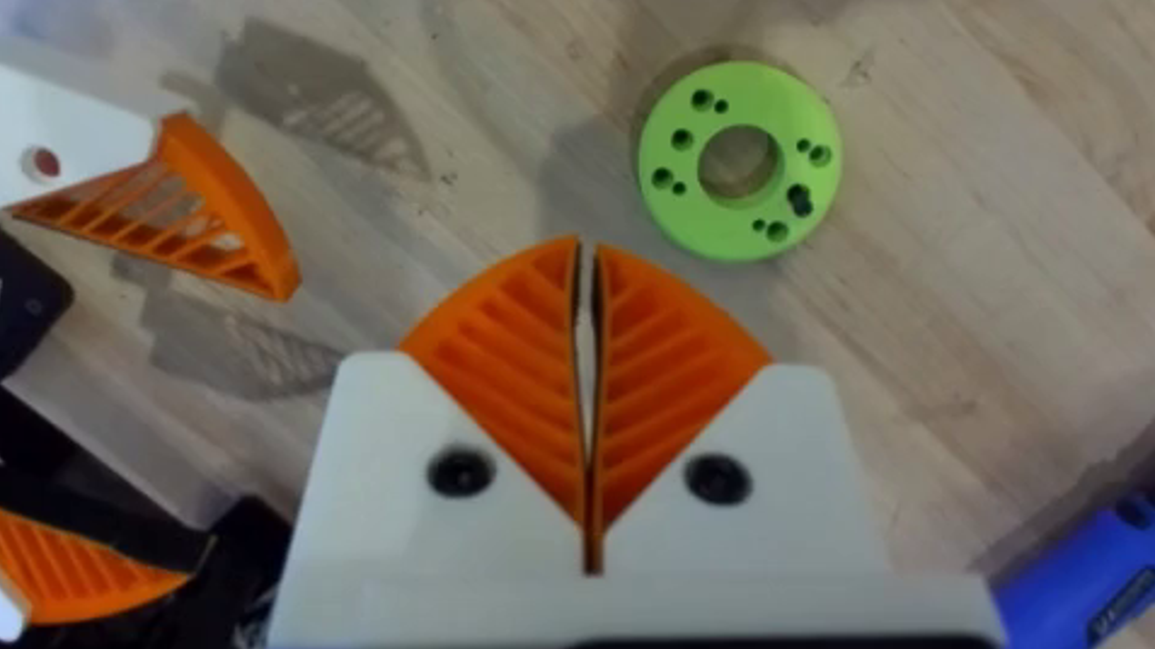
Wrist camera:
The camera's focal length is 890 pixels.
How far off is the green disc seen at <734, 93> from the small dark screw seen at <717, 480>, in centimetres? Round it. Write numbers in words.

Twenty-seven centimetres.

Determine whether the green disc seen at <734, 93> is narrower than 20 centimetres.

Yes.

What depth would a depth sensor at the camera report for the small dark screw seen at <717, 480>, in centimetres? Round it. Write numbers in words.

Thirteen centimetres.

